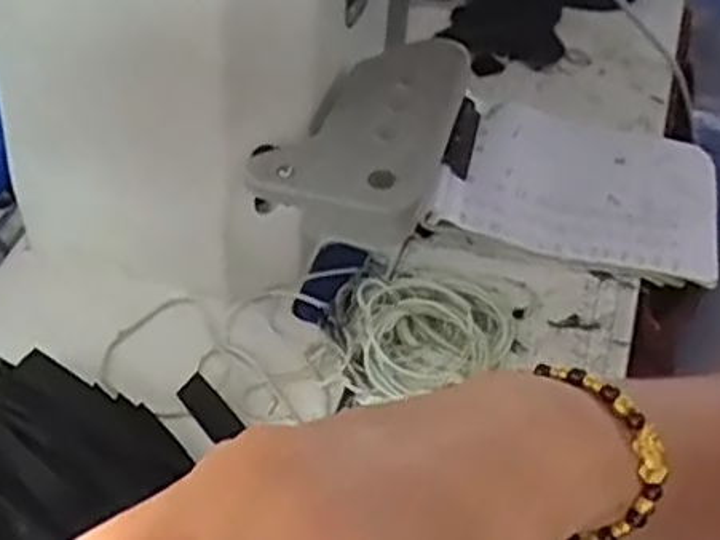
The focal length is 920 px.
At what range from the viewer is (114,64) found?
0.358 m

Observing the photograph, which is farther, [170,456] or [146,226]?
[146,226]

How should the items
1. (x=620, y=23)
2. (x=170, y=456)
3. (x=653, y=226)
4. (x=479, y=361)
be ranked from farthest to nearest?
(x=620, y=23) > (x=653, y=226) > (x=479, y=361) > (x=170, y=456)

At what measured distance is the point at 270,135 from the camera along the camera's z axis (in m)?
0.374

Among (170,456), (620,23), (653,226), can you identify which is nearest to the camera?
(170,456)

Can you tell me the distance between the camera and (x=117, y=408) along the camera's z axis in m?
0.374

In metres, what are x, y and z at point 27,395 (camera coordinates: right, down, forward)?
(-0.135, 0.051, 0.374)

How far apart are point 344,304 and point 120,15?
0.165m

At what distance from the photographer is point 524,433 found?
0.219 m

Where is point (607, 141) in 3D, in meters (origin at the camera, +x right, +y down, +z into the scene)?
(0.136, -0.071, 0.508)

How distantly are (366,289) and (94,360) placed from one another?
0.421ft

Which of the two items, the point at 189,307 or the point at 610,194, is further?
the point at 610,194

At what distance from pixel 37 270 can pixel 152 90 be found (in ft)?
0.421

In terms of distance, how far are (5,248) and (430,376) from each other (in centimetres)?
21.6

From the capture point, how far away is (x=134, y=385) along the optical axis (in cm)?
40.3

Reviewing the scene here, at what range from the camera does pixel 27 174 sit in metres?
0.410

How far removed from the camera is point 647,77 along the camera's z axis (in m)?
0.557

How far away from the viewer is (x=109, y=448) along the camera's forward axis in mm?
356

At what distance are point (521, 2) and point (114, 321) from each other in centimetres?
35.2

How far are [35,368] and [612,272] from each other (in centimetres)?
26.6

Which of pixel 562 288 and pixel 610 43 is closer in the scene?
pixel 562 288

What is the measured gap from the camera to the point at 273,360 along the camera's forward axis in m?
0.411

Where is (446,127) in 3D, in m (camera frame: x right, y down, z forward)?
(0.036, -0.060, 0.388)
